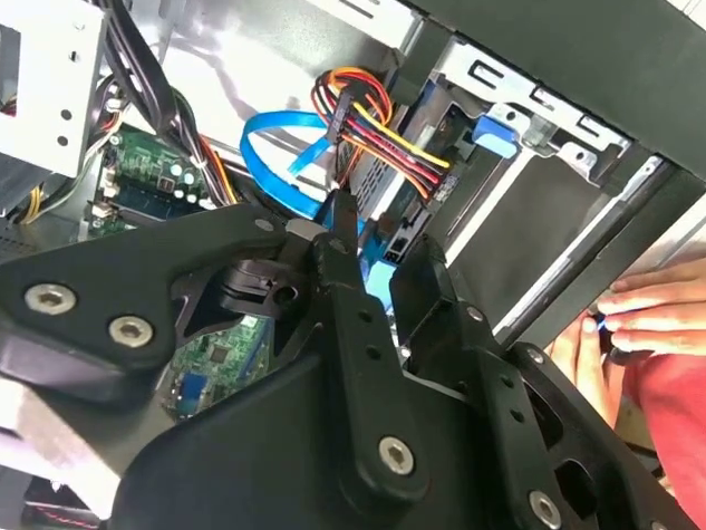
Any idea how far the point at [670, 55] is from the point at [296, 433]? Measure in centimetres. Just the number.

16

Estimate the real-world distance between the point at [622, 480] and the point at [45, 25]. Measure in centimetres. Just the number.

19

What is the distance between the camera and the point at [523, 302]? Measure in centimetres. Just the number.

21

the point at [258, 343] further than 20 centimeters from cam
Yes or no?

yes

So how far away from us is the point at [296, 433] in this picture? Measure in centimetres. Just the number.

7

Checking: how far is the point at [598, 283] from my camera right now? Measure in centimetres. Just the number.

19

please estimate depth for the point at [670, 55]
Measure in centimetres. Just the number.

14

What's the range from the camera to the point at [622, 480]? Measure in centimetres. Just the number.

9

